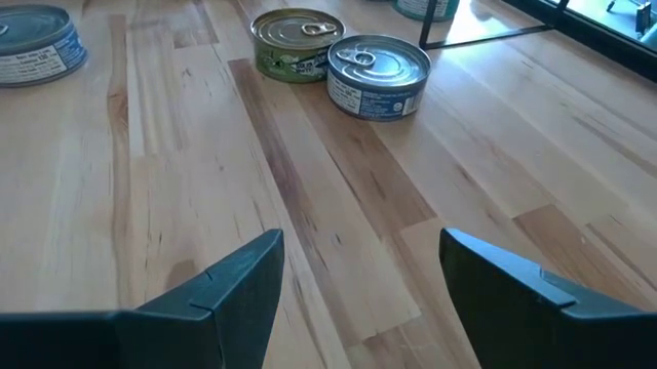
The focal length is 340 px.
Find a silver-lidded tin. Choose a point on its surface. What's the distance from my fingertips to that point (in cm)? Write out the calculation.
Where the fingertips would meet: at (368, 242), depth ≈ 10.9 cm
Silver-lidded tin: at (380, 67), depth ≈ 27.2 cm
Forward = object depth - fingertip depth = 27.2 - 10.9 = 16.3 cm
Right of the fingertips ≈ 2.6 cm
Down from the fingertips ≈ -11.5 cm
Total distance = √(forward² + right² + down²) = √(16.3² + 2.6² + (-11.5)²) = 20.1 cm
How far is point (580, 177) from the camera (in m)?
0.25
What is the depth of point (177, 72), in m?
0.30
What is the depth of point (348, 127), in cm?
26.6
